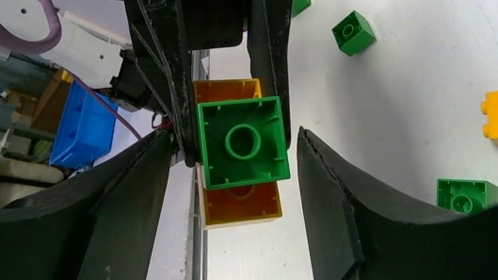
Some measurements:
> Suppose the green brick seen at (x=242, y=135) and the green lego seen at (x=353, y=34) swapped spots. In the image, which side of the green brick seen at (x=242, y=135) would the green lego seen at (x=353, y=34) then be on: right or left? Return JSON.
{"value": "left"}
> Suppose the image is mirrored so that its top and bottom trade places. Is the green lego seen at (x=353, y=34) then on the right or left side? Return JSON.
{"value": "right"}
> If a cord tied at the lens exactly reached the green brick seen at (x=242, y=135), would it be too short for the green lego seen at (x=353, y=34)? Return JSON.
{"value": "yes"}
